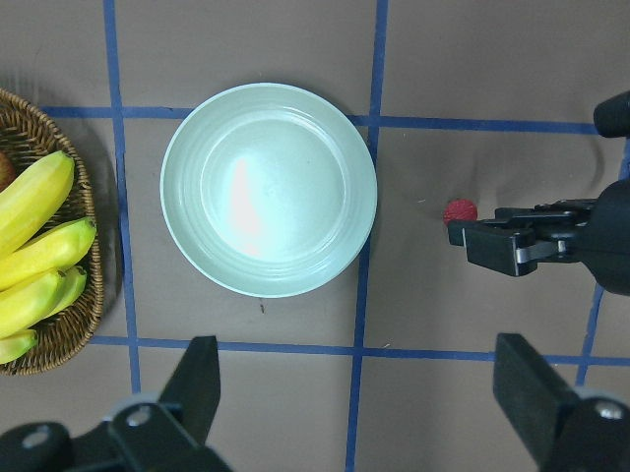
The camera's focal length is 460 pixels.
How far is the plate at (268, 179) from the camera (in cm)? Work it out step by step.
Real size: about 19.7 cm
Edges: (160, 190), (376, 190)
Size in the image = 376 - 160 = 216 px
Depth = focal length * real size / size in the image = 460 * 19.7 / 216 = 42.0 cm
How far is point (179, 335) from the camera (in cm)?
49.0
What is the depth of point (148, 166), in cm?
44.3
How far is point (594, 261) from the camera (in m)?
0.279
